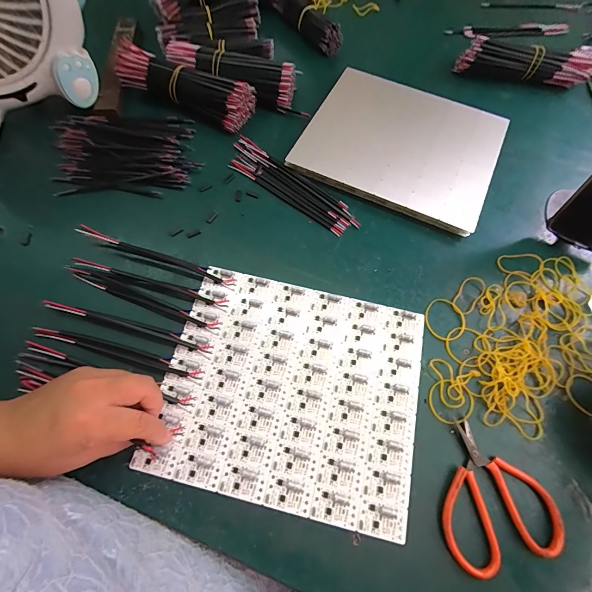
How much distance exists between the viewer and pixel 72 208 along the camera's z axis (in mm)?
379

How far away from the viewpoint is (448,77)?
47.6 cm

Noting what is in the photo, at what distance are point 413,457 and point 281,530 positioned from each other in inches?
5.06

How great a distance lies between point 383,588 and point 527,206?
42.4cm

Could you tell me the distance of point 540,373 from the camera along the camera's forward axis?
307mm

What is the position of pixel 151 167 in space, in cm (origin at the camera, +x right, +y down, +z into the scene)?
(-17.7, -15.7, 38.7)

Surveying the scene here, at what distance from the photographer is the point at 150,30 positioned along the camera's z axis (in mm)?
469

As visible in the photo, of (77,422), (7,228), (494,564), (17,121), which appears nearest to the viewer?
(77,422)

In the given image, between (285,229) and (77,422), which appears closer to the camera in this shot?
(77,422)

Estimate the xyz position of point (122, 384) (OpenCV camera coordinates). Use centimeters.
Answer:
(-13.5, 6.9, 24.6)

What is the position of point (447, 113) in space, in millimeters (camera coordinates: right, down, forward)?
(206, -248, 429)

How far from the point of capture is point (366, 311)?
0.333 m

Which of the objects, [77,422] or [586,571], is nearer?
[77,422]

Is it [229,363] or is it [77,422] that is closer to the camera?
[77,422]

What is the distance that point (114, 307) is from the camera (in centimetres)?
32.5

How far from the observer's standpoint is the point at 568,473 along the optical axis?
0.278 metres

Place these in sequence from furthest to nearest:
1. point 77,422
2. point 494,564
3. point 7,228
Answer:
1. point 7,228
2. point 494,564
3. point 77,422

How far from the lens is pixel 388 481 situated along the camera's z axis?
0.273 metres

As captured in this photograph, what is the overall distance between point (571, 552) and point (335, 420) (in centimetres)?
21.2

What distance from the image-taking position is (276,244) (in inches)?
14.28

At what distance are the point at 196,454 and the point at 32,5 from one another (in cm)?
51.1

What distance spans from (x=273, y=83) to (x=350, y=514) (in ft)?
1.670

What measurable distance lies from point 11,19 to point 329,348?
1.639ft
